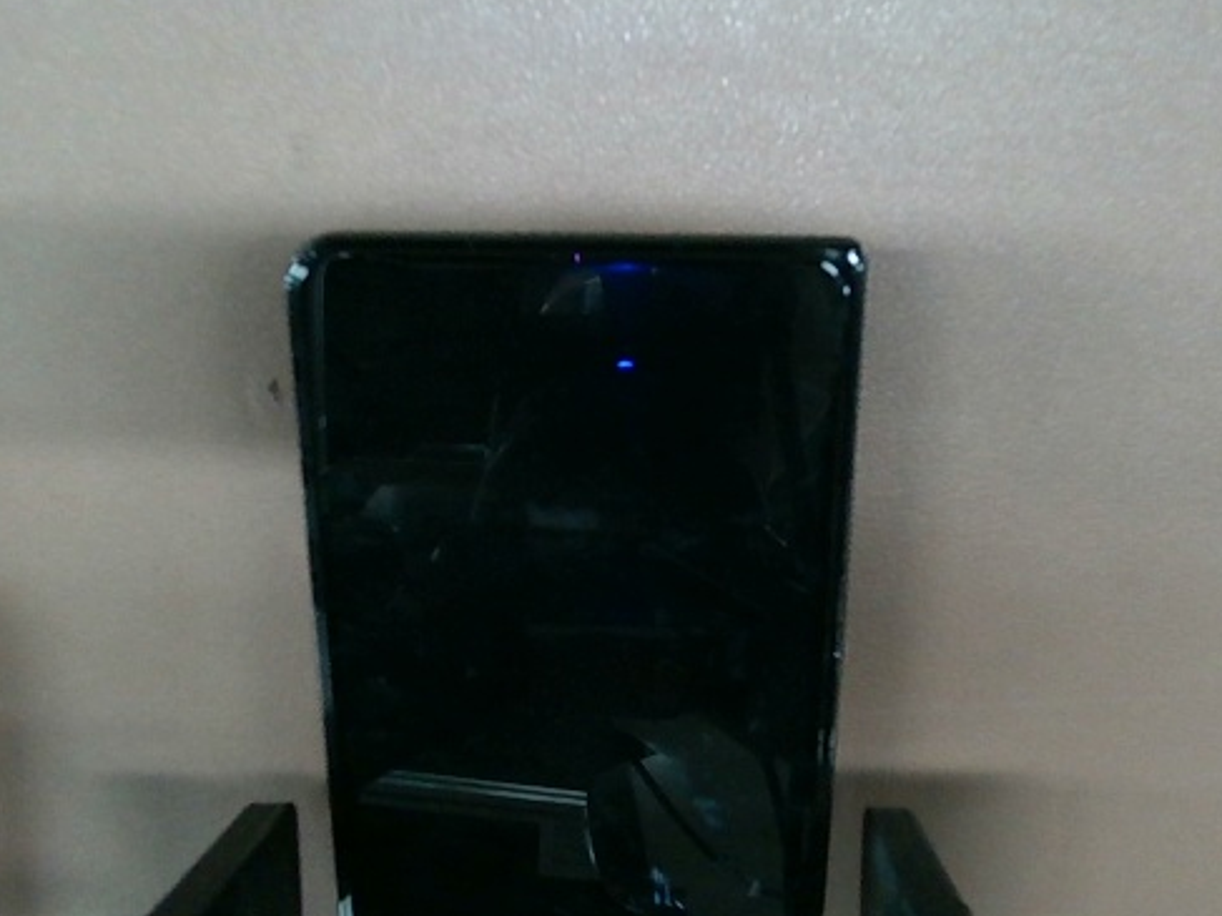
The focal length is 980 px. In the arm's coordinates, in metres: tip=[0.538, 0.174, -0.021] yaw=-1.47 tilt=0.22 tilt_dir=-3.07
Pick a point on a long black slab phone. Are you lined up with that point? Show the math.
Long black slab phone: pixel (578, 631)
Where the gripper would land: (581, 830)
Offset right in the image ~ 0.003 m
Offset up in the image ~ 0.050 m
Image right, in the arm's axes = (cos(yaw), sin(yaw)) = (cos(-1.47), sin(-1.47)) = (0.101, -0.995)
Image up, in the arm's axes = (-sin(yaw), cos(yaw)) = (0.995, 0.101)
Move = offset right * image right + offset up * image up = 0.003 * (0.101, -0.995) + 0.050 * (0.995, 0.101) = (0.050, 0.002) m
New position = tip + move = (0.538, 0.174) + (0.050, 0.002) = (0.588, 0.176) m
Distance to move = sqrt(0.050**2 + 0.002**2) = 0.050 m
Lined up (within 0.02 m)? 0.050 >= 0.02, so no
